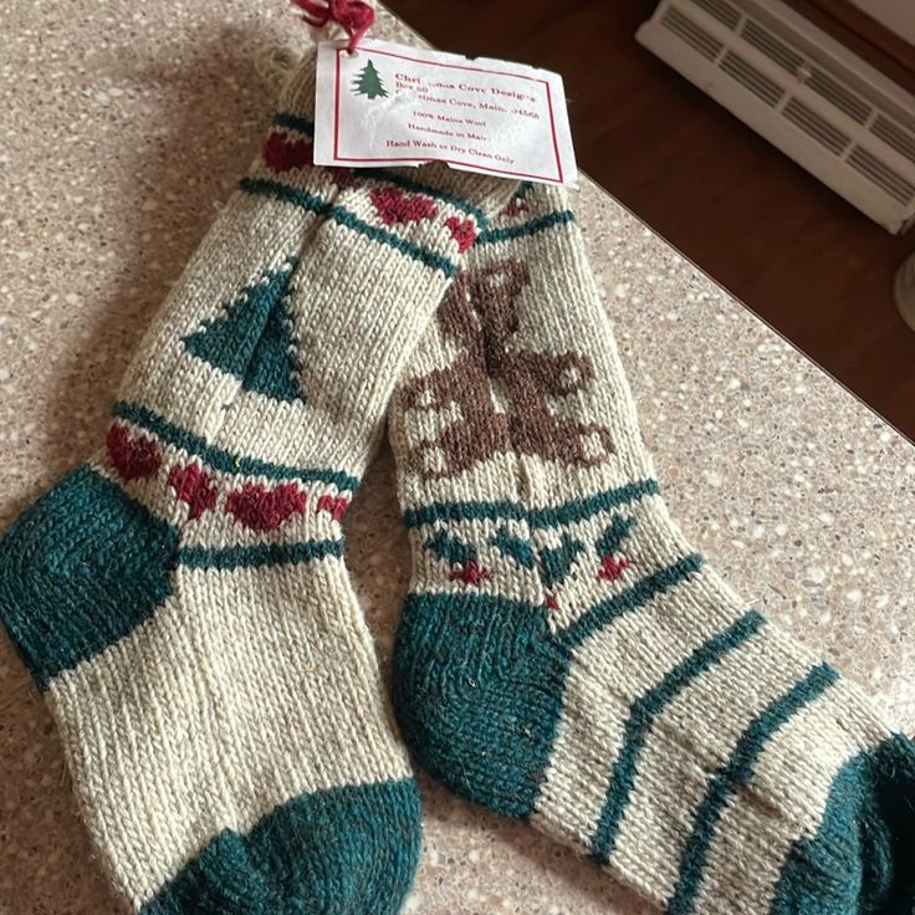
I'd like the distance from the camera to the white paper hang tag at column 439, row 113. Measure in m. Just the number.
0.532
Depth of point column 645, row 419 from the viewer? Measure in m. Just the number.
0.531
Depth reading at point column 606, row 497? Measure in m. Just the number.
0.499
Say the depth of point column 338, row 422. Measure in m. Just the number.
0.501
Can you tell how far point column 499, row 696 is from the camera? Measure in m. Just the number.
0.476
